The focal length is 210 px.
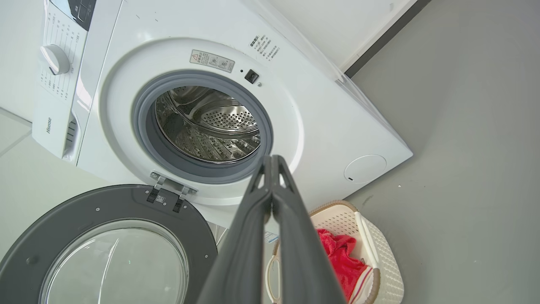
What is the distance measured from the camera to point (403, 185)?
559 mm

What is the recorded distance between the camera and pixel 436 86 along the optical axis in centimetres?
61.4

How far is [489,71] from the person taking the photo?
1.657 feet

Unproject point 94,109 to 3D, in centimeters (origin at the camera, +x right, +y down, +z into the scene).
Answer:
(-39.4, -9.3, 46.6)

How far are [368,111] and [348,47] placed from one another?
0.594 meters

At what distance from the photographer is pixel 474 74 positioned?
534mm

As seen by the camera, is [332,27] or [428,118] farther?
[332,27]

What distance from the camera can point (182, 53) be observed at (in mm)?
395

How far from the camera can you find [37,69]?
0.425 metres

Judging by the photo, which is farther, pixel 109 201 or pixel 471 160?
pixel 109 201

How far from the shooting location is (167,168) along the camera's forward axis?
599 millimetres

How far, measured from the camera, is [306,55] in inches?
15.18

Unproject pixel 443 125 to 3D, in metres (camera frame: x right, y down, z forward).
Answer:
(0.477, -0.067, 0.547)

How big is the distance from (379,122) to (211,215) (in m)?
0.588

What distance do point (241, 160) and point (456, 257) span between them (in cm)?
56.1

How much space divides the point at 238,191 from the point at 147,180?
0.274 m

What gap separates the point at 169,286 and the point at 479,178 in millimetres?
773

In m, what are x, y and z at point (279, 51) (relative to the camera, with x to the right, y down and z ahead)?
(0.023, -0.178, 0.375)

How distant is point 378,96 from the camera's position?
0.798 meters

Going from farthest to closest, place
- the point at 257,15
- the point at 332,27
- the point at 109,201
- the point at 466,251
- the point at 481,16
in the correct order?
the point at 332,27 → the point at 481,16 → the point at 109,201 → the point at 466,251 → the point at 257,15

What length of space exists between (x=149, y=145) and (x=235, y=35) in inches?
14.42

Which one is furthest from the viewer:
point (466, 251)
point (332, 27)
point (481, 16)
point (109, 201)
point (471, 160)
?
point (332, 27)

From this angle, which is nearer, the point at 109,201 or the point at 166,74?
the point at 166,74
